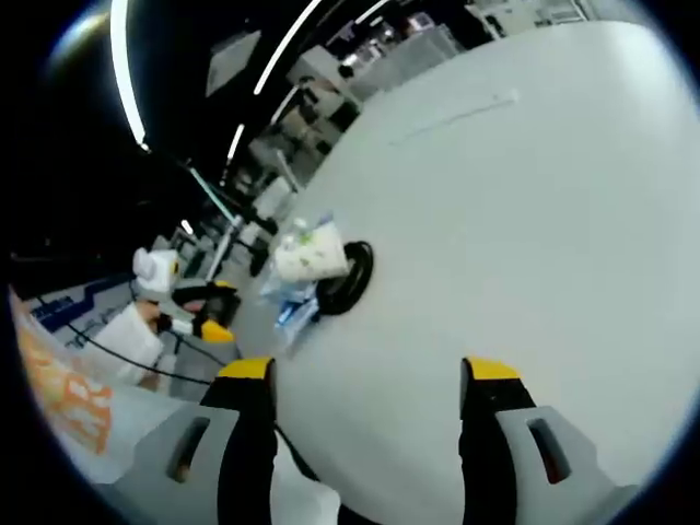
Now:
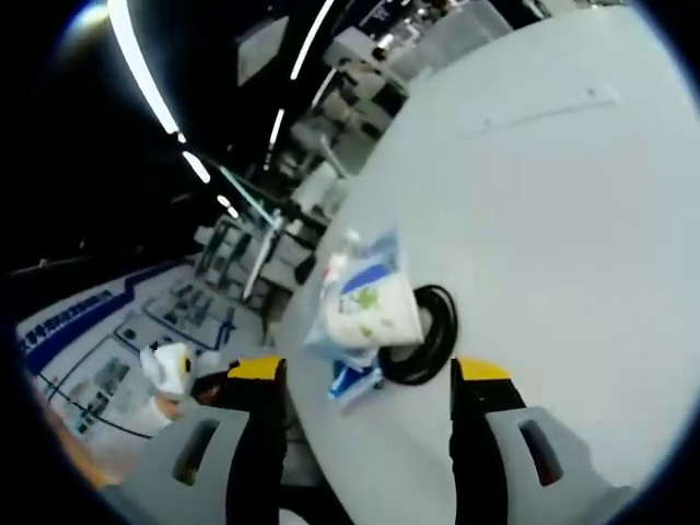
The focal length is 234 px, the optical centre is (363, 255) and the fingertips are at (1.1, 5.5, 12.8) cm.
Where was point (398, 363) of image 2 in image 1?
[329, 296]
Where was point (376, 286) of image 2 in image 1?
[313, 231]
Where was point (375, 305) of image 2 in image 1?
[311, 242]
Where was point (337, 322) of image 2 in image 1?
[284, 256]
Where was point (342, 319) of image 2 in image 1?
[287, 254]
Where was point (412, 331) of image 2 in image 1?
[338, 261]
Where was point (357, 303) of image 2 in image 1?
[298, 242]
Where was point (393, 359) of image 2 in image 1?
[326, 292]
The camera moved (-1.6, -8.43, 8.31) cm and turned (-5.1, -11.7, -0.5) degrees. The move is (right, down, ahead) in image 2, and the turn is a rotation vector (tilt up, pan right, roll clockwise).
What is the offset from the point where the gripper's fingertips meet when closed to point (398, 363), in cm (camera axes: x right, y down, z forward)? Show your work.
Same point in image 1: (329, 296)
Lens distortion: too large to triangulate
Depth by eye ~ 21.6 cm
Right of the camera ~ 3.6 cm
Down from the camera ~ 10.9 cm
Offset = (right, down, depth) - fingertips = (3.6, 10.9, 21.6) - (1.1, 5.5, 12.8) = (2.5, 5.4, 8.8) cm
Between the fingers? no
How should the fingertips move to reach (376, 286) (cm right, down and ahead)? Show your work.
Same point in image 1: (313, 231)
Lens distortion: small
With the camera's turn undone = (313, 231) rotated by (5.1, 11.7, 0.5) degrees = (362, 210)
Disparity in y = 210 - 286 = -76 px
Pixels from centre = 210 - 255 = -45 px
Depth = (focal length * move down - pixels from centre * move ahead) / disparity = (234 * (-8.43) - (-45) * 8.31) / (-76) = (-1972.62 - (-373.95)) / (-76) = -1598.67 / (-76) = 21.0 cm
Right of the camera = (x - centre x) * depth / focal length = (376 - 363) * 21.0 / 234 = 1.2 cm
Down from the camera = (y - centre y) * depth / focal length = (286 - 255) * 21.0 / 234 = 2.8 cm
Offset = (right, down, depth) - fingertips = (1.2, 2.8, 21.0) - (1.1, 5.5, 12.8) = (0.1, -2.7, 8.2) cm
Between the fingers? no
